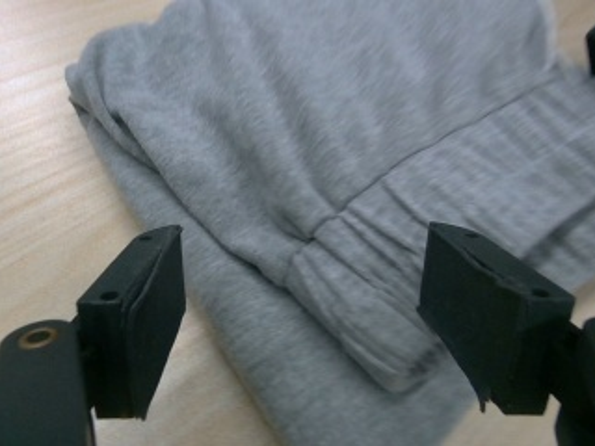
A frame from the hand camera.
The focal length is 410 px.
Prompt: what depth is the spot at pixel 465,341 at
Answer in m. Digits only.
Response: 0.085

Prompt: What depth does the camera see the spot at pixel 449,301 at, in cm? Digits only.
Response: 9.1

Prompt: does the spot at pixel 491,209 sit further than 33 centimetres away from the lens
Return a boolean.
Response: False

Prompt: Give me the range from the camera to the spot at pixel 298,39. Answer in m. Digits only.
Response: 0.190

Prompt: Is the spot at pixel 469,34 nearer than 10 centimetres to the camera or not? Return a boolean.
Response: False

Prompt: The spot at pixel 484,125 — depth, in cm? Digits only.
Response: 18.4

